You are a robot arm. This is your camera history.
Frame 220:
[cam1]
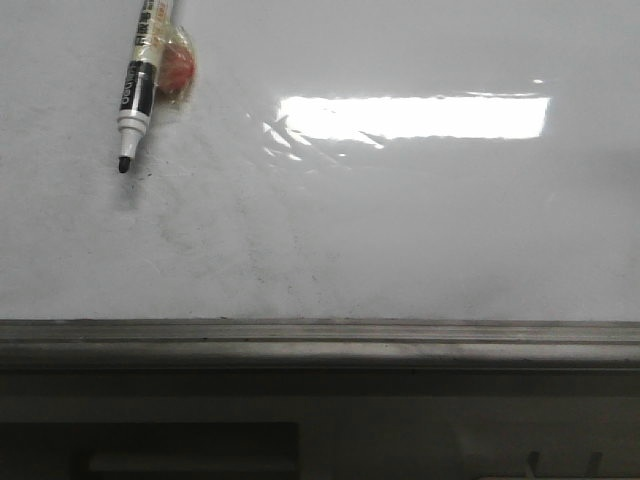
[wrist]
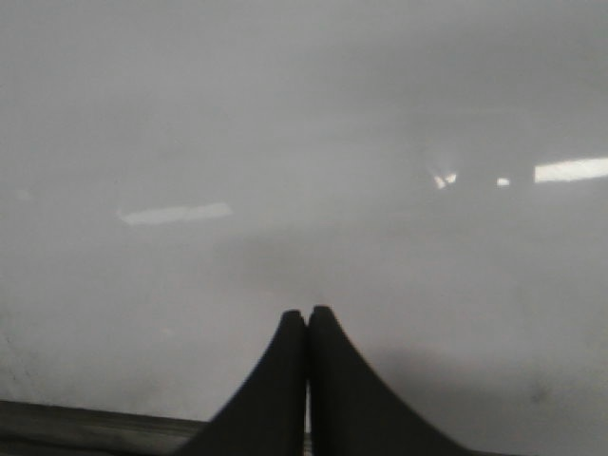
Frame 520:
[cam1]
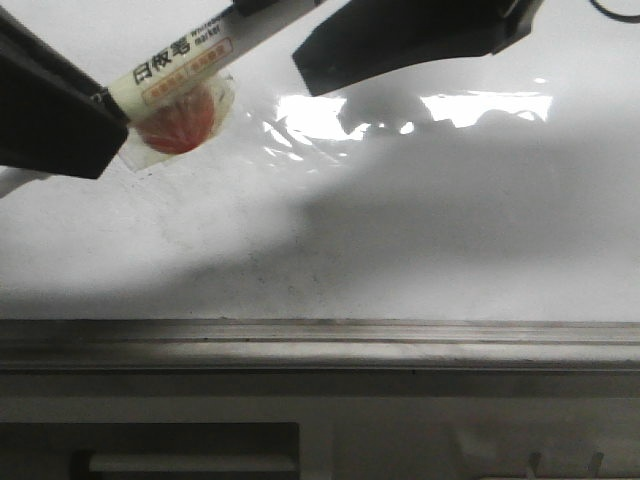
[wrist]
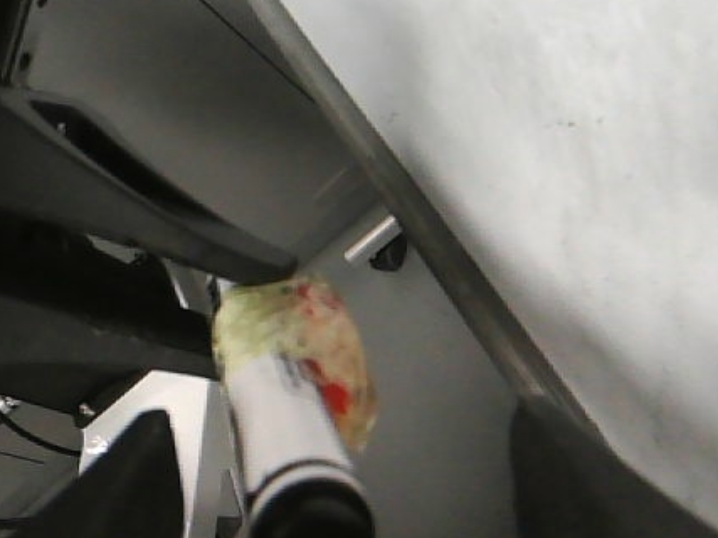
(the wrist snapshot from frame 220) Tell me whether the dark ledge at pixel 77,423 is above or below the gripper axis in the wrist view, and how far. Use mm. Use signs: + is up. -125
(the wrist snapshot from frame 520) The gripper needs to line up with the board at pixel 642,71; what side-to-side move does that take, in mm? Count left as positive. -66
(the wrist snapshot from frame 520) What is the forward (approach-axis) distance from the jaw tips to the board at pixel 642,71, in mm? 85
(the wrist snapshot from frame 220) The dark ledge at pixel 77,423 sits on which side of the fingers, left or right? left
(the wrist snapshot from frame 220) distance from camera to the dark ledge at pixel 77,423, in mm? 258
